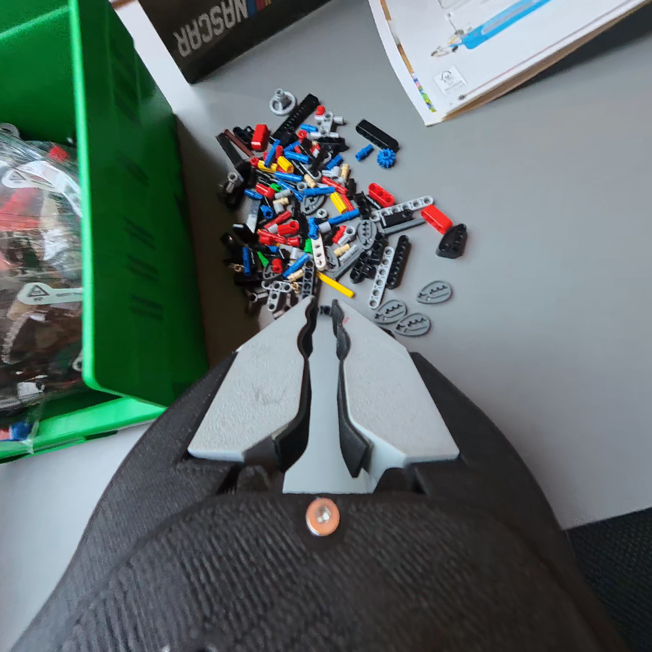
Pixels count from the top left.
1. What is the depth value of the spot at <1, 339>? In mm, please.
134 mm
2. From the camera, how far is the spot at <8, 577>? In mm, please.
197 mm
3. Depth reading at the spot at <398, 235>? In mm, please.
203 mm
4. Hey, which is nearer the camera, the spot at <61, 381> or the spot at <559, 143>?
The spot at <61, 381>
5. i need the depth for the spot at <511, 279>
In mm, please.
184 mm
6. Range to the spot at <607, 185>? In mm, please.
186 mm
